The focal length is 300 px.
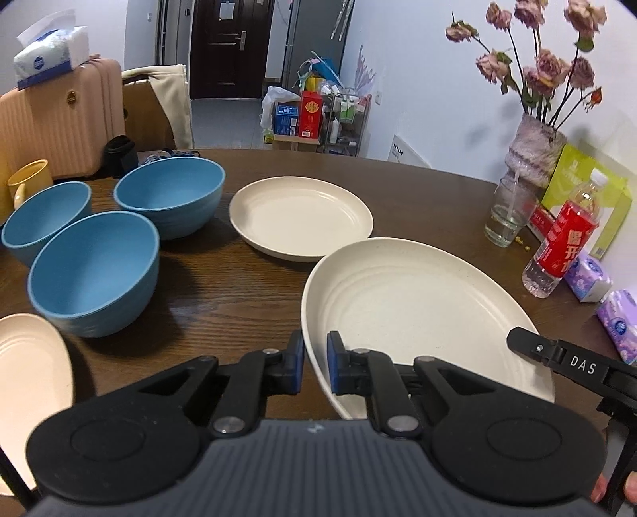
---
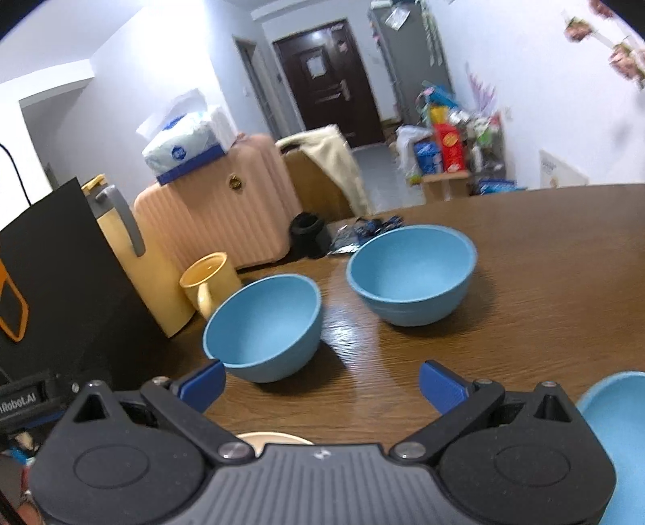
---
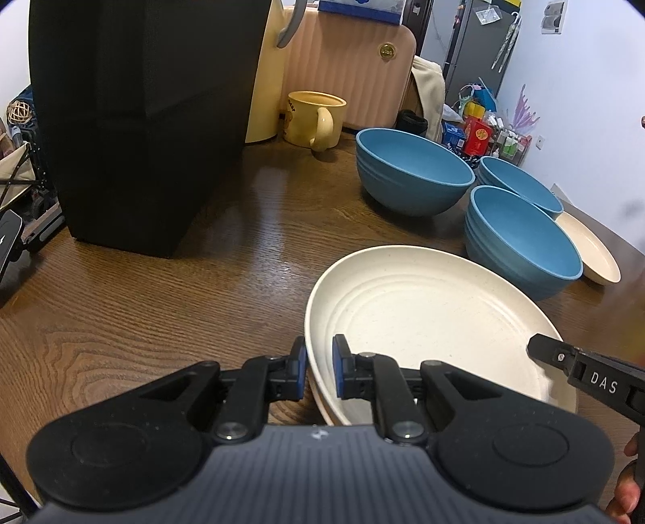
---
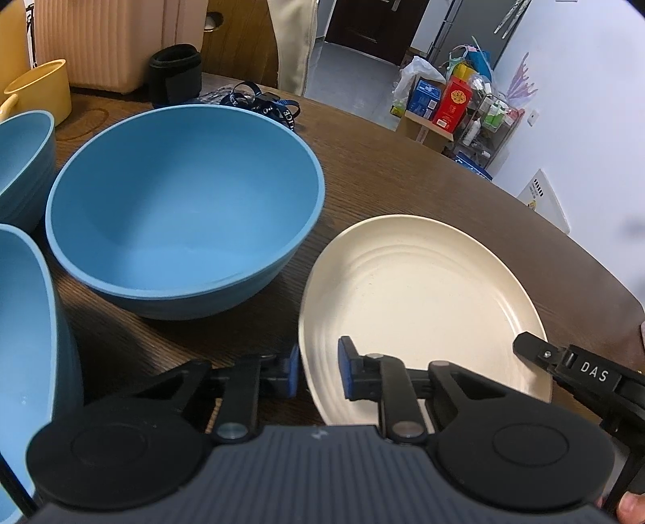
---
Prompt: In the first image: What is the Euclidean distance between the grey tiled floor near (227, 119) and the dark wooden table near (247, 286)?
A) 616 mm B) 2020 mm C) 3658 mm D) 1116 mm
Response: C) 3658 mm

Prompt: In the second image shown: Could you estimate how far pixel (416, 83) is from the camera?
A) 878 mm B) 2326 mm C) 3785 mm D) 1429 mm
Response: B) 2326 mm

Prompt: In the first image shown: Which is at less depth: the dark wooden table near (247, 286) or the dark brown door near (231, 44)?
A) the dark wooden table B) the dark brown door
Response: A) the dark wooden table

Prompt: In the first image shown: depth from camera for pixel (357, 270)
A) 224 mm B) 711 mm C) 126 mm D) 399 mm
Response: A) 224 mm

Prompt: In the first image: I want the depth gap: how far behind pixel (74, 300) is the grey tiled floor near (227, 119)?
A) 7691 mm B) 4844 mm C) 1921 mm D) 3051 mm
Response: D) 3051 mm

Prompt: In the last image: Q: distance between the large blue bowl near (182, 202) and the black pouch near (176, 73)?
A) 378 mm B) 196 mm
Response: B) 196 mm

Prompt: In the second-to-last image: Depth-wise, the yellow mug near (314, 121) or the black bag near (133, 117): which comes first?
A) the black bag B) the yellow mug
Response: A) the black bag

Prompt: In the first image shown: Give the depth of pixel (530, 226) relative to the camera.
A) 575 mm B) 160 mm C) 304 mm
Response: A) 575 mm

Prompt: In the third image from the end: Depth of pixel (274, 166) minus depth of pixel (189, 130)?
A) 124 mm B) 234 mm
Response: A) 124 mm

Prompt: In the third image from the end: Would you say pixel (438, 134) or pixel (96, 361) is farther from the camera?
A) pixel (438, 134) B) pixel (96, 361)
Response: A) pixel (438, 134)

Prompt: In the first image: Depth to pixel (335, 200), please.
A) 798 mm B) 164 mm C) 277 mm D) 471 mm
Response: D) 471 mm

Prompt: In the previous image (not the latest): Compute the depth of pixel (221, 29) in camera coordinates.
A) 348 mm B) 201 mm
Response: B) 201 mm

